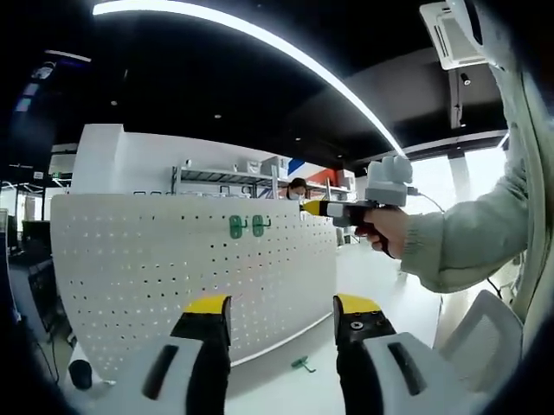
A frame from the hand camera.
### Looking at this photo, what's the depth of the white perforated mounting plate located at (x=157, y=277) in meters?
0.233 meters

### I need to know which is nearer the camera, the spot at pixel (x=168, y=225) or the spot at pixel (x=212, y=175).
the spot at pixel (x=168, y=225)

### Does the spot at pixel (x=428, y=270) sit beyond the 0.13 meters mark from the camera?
yes

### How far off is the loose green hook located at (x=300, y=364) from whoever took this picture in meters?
0.289 meters

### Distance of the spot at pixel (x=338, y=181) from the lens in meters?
5.068 meters

